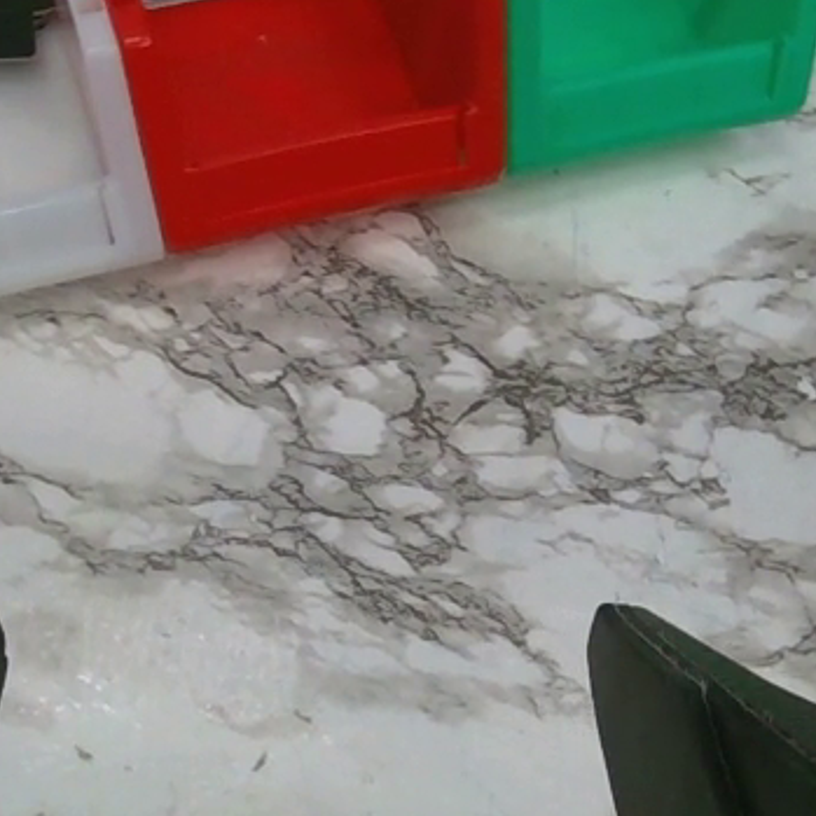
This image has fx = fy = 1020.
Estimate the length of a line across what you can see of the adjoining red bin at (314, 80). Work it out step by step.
True size ≈ 11.9 cm
Edge pixels: (131, 90), (503, 8)
Size in the image = √((503 - 131)² + (90 - 8)²) = 381 px
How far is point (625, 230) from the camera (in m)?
0.385
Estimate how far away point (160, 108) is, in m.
0.305
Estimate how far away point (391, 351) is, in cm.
36.3
